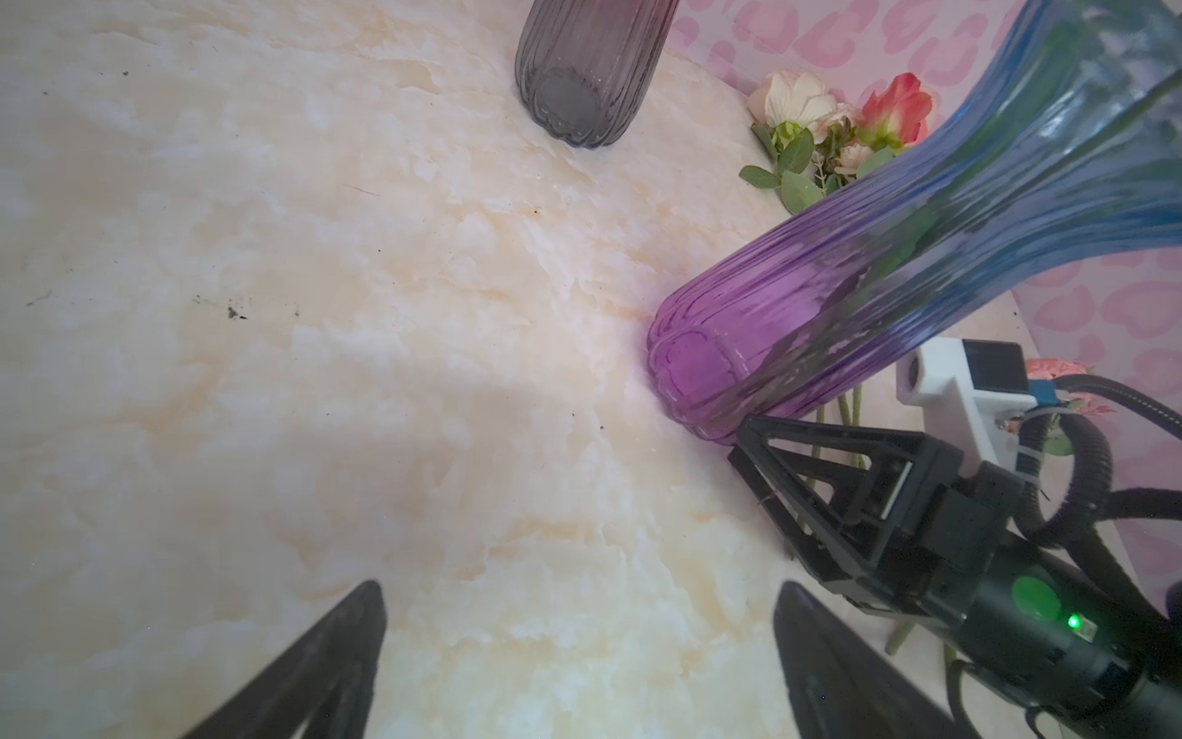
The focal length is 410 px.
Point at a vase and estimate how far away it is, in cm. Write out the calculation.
Position in the image: (588, 50)
Endpoints: (521, 36), (649, 81)
Size in pixels = √((649 − 521)² + (81 − 36)²) = 136 px
Real size ≈ 9.8 cm
Depth = focal length × real size / size in pixels = 410 × 9.8 / 136 = 29.5 cm
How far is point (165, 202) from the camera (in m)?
0.199
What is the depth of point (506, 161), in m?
0.299
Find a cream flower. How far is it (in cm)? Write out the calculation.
Position in the image: (794, 98)
Endpoints: (756, 90), (834, 112)
Size in pixels = √((834 − 756)² + (112 − 90)²) = 81 px
Real size ≈ 8.6 cm
Depth = focal length × real size / size in pixels = 410 × 8.6 / 81 = 43.5 cm
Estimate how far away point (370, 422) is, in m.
0.200
